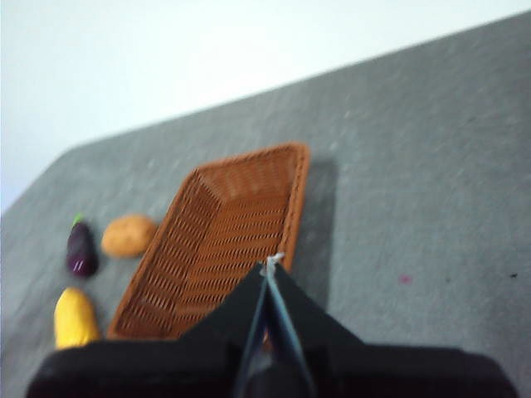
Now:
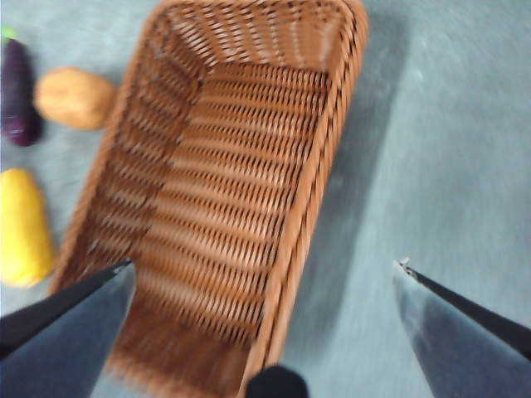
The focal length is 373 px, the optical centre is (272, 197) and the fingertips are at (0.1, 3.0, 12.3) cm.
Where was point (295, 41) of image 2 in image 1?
[272, 174]
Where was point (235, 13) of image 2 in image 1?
[236, 166]
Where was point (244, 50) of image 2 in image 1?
[243, 185]
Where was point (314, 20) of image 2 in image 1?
[281, 160]
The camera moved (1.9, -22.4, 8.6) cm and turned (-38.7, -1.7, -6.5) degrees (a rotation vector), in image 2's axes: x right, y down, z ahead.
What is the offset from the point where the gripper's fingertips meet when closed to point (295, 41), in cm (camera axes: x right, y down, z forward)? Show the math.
Same point in image 1: (272, 174)
Lens distortion: small
Corrected for the turn = (272, 174) rotated by (38.7, 1.7, 6.5) degrees = (307, -140)
Shift in y = -140 - 41 = -181 px
Pixels from centre = -140 - 197 = -337 px
Depth = (focal length × move down - pixels from centre × move ahead) / shift = (373 × (-22.4) - (-337) × 8.6) / (-181) = (-8355.2 - (-2898.2)) / (-181) = -5457 / (-181) = 30.1 cm
Right of the camera = (x - centre x) × depth / focal length = (295 - 272) × 30.1 / 373 = 1.9 cm
Down from the camera = (y - centre y) × depth / focal length = (41 - 197) × 30.1 / 373 = -12.6 cm
Offset = (right, down, depth) - fingertips = (1.9, -12.6, 30.1) - (0.1, 3.0, 12.3) = (1.8, -15.6, 17.8) cm
Between the fingers? no
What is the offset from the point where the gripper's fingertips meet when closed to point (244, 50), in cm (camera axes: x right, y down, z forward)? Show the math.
Same point in image 1: (243, 185)
Lens distortion: small
Corrected for the turn = (243, 185) rotated by (38.7, 1.7, 6.5) degrees = (267, -125)
Shift in y = -125 - 50 = -175 px
Pixels from centre = -125 - 197 = -322 px
Depth = (focal length × move down - pixels from centre × move ahead) / shift = (373 × (-22.4) - (-322) × 8.6) / (-175) = (-8355.2 - (-2769.2)) / (-175) = -5586 / (-175) = 31.9 cm
Right of the camera = (x - centre x) × depth / focal length = (244 - 272) × 31.9 / 373 = -2.4 cm
Down from the camera = (y - centre y) × depth / focal length = (50 - 197) × 31.9 / 373 = -12.6 cm
Offset = (right, down, depth) - fingertips = (-2.4, -12.6, 31.9) - (0.1, 3.0, 12.3) = (-2.5, -15.6, 19.6) cm
Between the fingers? no
